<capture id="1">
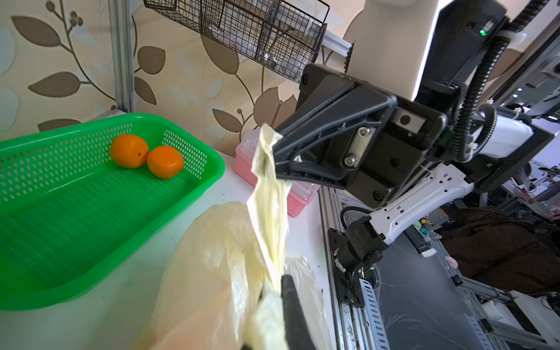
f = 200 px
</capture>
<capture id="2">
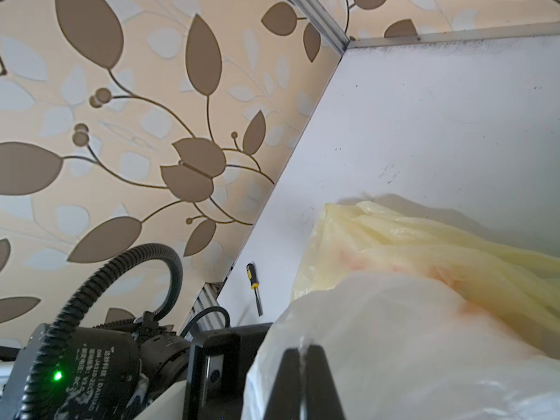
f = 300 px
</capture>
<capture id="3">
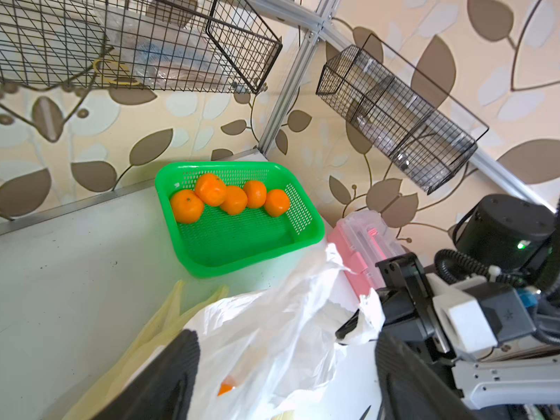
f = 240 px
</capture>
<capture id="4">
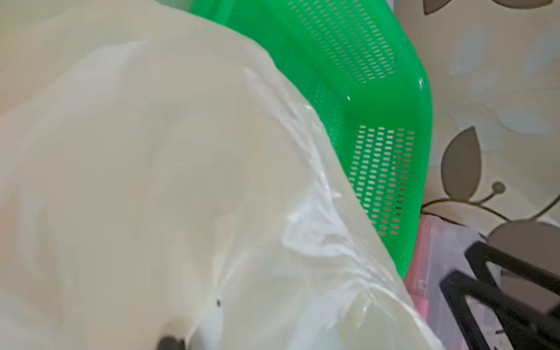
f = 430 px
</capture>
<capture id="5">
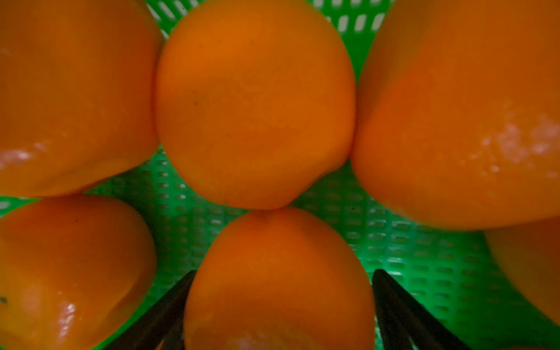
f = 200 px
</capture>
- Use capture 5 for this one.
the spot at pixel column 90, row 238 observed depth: 9.2cm
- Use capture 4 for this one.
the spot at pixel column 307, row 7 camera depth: 48.8cm
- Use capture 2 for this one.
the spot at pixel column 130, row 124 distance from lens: 65.8cm
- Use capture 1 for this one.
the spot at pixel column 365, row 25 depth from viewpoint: 13.1cm
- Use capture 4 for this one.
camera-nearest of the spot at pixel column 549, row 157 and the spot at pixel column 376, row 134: The spot at pixel column 376, row 134
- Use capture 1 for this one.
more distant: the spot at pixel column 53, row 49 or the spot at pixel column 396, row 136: The spot at pixel column 53, row 49
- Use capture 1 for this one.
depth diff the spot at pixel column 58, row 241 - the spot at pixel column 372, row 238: -11.6cm
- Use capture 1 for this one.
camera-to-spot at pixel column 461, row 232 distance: 108.6cm
